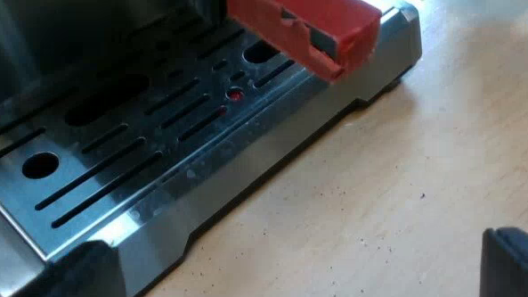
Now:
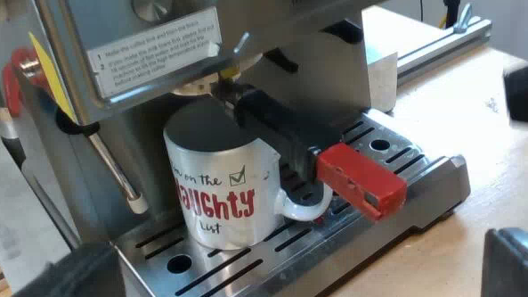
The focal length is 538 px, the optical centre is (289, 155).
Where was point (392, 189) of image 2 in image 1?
[359, 23]
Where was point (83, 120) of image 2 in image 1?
out of view
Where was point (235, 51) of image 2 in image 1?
out of view
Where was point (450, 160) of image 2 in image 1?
[401, 12]
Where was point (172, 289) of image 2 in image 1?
[30, 201]
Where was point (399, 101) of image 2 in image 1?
out of view
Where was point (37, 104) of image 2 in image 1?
out of view
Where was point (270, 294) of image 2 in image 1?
[174, 199]
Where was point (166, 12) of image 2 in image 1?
out of view
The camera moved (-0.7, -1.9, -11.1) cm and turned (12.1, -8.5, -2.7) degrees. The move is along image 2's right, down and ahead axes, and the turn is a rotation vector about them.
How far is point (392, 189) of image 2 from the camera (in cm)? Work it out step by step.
In image 1: (359, 23)
Lens distortion: small
With the camera's turn undone = (359, 23) rotated by (-12.1, 8.5, 2.7) degrees = (443, 142)
Shift in x = 443 − 392 = 51 px
Pixels from centre = 443 − 289 = 154 px
Depth = (focal length × move right − pixels from centre × move ahead) / shift = (538 × (-0.7) − 154 × (-11.1)) / 51 = (-376.6 − (-1709.4)) / 51 = 1332.8 / 51 = 26.1 cm
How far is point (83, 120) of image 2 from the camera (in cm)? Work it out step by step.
In image 1: out of view, so can't triangulate
Depth ≈ 26.2 cm
